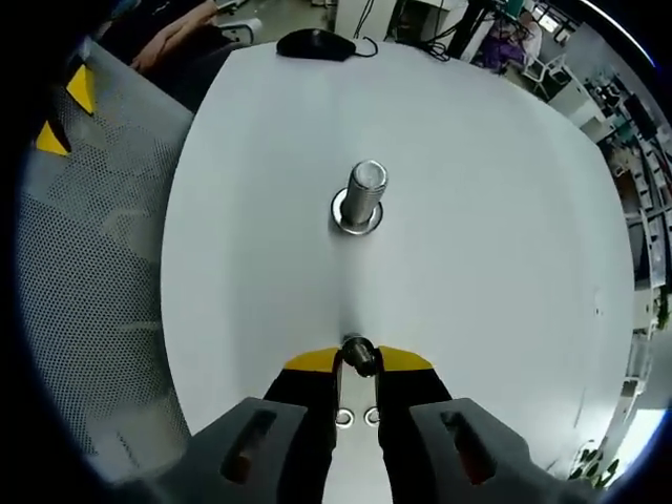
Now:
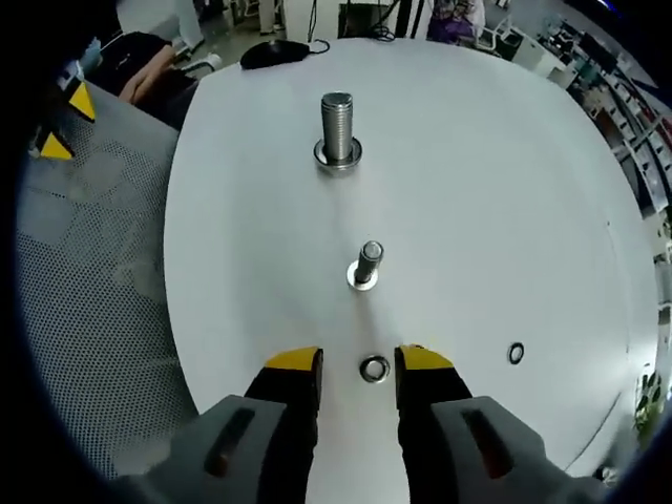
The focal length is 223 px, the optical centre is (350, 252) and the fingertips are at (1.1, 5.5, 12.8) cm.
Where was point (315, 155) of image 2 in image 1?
[331, 208]
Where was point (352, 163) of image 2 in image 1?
[368, 229]
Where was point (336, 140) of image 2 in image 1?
[357, 209]
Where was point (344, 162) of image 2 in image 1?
[360, 227]
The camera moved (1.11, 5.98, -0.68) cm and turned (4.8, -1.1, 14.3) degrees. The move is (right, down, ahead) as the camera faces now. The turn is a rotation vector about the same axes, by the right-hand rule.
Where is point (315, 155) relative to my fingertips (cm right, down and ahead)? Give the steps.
Same point in image 1: (331, 208)
Lens distortion: too large to triangulate
Depth by eye ≈ 15.4 cm
Right of the camera ≈ -2.6 cm
Down from the camera ≈ -7.2 cm
Offset = (right, down, depth) − fingertips = (-2.6, -7.2, 15.4) − (1.1, 5.5, 12.8) = (-3.7, -12.7, 2.6) cm
Would closing now pinch that exact spot? no
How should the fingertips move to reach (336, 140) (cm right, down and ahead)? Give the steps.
Same point in image 1: (357, 209)
Lens distortion: too large to triangulate
Depth by eye ≈ 13.5 cm
Right of the camera ≈ -0.9 cm
Down from the camera ≈ -7.5 cm
Offset = (right, down, depth) − fingertips = (-0.9, -7.5, 13.5) − (1.1, 5.5, 12.8) = (-2.0, -13.0, 0.7) cm
Would closing now pinch that exact spot? no
